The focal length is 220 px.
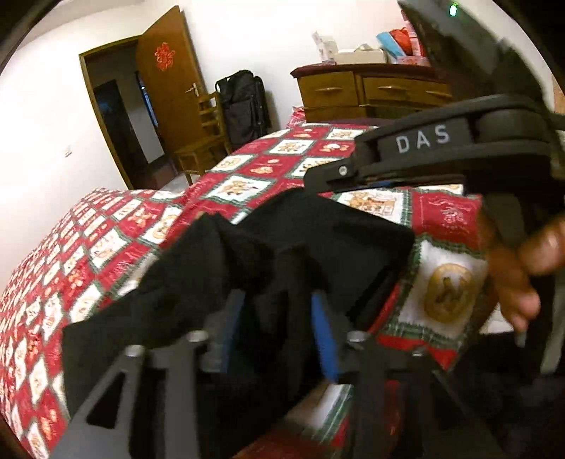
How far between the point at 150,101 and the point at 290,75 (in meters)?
1.890

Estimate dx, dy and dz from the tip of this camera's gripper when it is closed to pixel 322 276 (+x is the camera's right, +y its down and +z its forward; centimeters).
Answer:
(3.1, -1.1, 0.9)

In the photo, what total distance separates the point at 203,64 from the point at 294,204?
224.1cm

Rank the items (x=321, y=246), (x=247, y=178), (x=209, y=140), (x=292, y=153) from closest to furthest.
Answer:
(x=321, y=246) < (x=247, y=178) < (x=292, y=153) < (x=209, y=140)

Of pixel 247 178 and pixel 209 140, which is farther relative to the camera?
pixel 209 140

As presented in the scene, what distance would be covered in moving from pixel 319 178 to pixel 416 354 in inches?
4.22

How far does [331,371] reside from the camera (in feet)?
0.211

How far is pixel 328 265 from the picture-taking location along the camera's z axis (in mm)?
145

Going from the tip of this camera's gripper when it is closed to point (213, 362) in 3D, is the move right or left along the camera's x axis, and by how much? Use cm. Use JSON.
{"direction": "left", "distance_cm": 2.1}

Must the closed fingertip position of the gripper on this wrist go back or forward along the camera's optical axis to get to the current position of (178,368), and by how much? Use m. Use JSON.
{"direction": "back", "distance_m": 0.075}

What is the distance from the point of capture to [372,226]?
0.155m

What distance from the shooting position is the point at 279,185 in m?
0.306

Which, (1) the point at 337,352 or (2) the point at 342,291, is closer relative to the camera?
(1) the point at 337,352

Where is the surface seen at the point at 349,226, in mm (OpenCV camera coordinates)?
(57, -11, 161)

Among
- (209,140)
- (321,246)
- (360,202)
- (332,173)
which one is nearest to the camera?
(332,173)

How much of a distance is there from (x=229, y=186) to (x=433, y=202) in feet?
0.924

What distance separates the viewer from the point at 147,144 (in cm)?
326.3

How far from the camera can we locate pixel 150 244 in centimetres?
28.4

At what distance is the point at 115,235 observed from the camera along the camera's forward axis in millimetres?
351

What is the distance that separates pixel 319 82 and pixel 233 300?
106.0 centimetres

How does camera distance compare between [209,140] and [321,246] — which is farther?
[209,140]

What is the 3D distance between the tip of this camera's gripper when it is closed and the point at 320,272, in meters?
0.035

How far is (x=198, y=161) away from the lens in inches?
65.07

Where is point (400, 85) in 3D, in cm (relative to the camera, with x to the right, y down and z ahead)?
(53.3, -66.4, 63.0)

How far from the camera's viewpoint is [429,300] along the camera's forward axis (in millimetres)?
126

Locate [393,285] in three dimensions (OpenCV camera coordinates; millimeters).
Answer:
(81, 31, 132)

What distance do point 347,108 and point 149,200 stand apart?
2.966 feet
